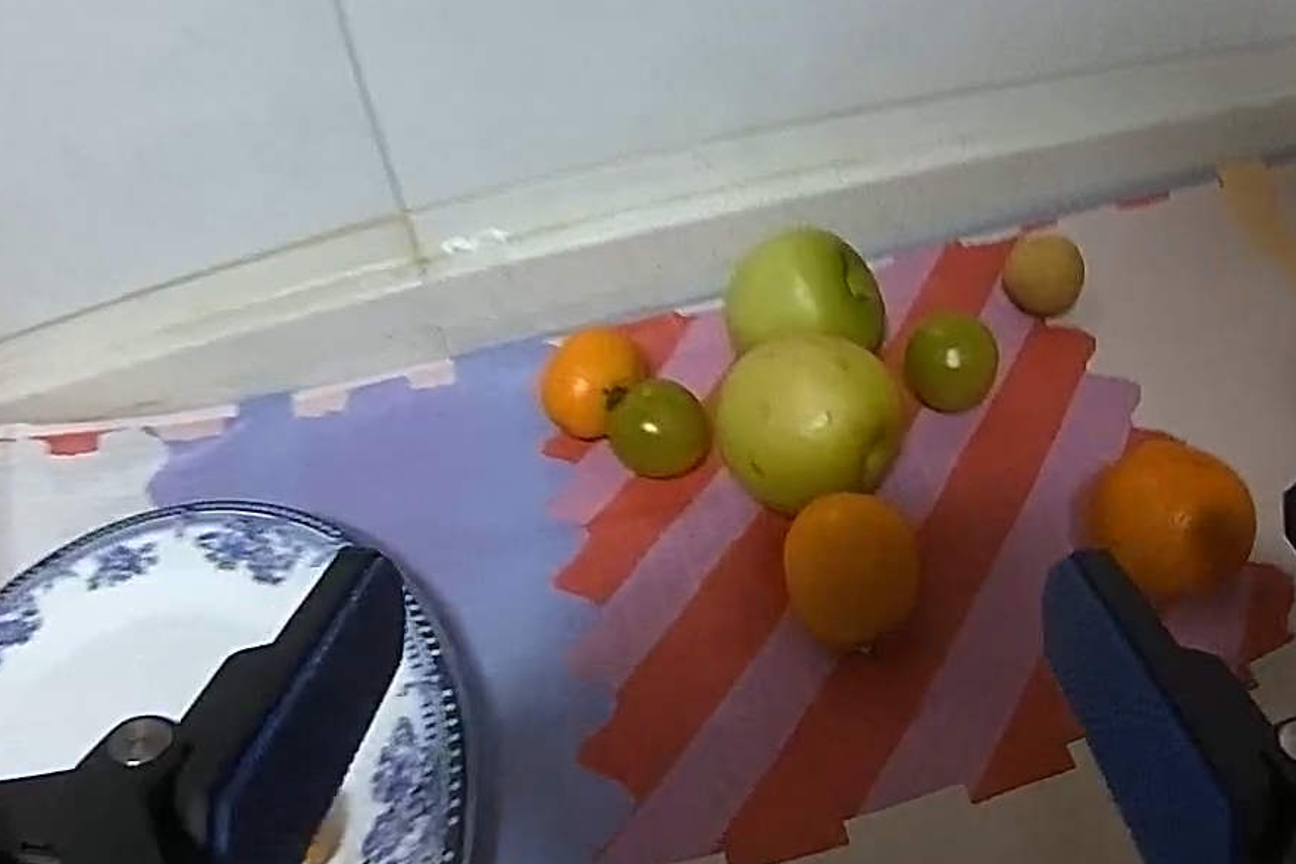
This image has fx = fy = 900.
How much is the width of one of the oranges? Somewhere near 3.1 cm.
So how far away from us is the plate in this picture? It's about 21.6 cm away.
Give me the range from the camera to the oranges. About 19.8 cm.
